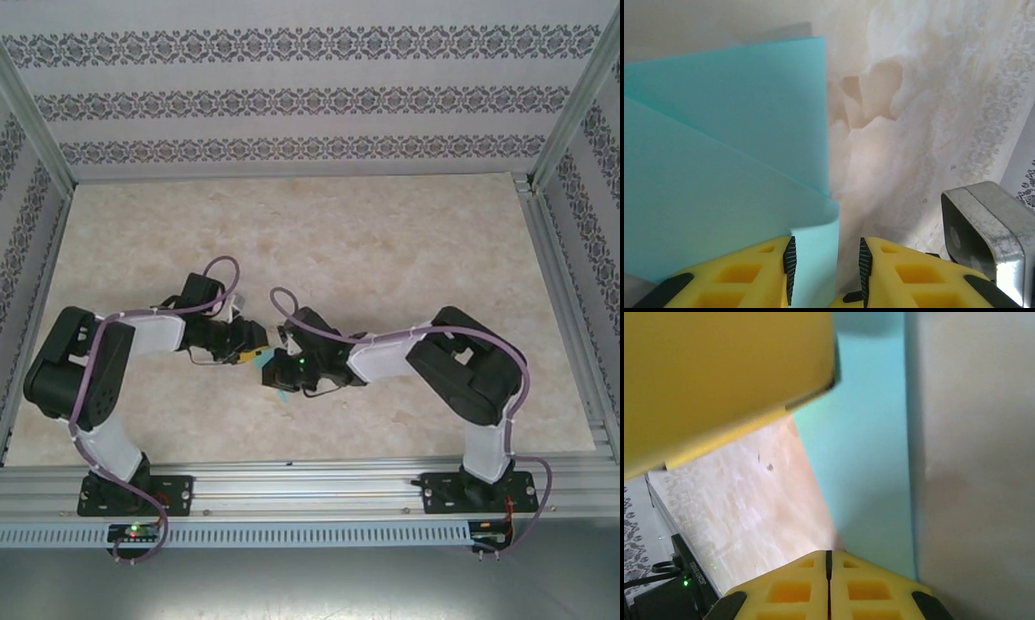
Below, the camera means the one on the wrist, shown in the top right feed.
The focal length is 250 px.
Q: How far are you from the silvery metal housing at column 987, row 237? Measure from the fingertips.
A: 5.6 centimetres
